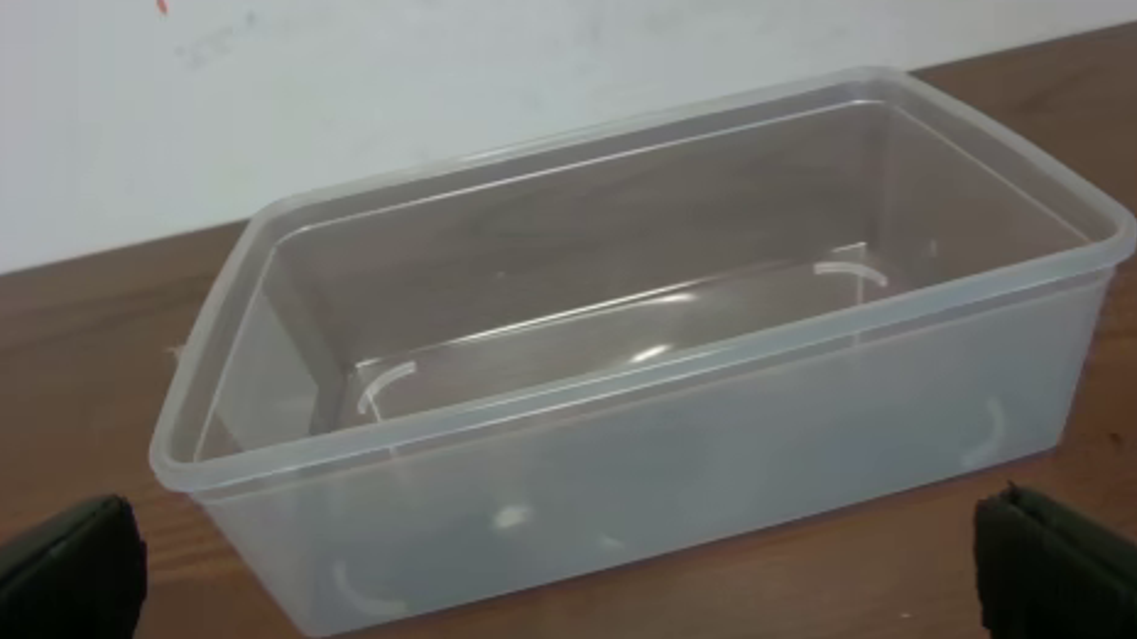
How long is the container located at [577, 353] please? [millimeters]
Roughly 318mm.

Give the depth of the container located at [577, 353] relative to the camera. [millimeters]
I'd estimate 403mm.

